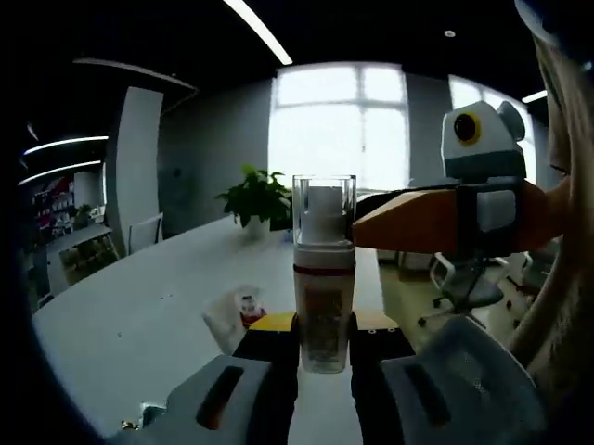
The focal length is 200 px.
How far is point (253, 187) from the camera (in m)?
0.957
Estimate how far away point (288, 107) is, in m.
2.147
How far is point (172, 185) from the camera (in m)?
2.571
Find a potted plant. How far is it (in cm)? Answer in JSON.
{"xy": [261, 198], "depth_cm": 94.1}
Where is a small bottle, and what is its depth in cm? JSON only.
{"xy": [322, 199], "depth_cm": 7.9}
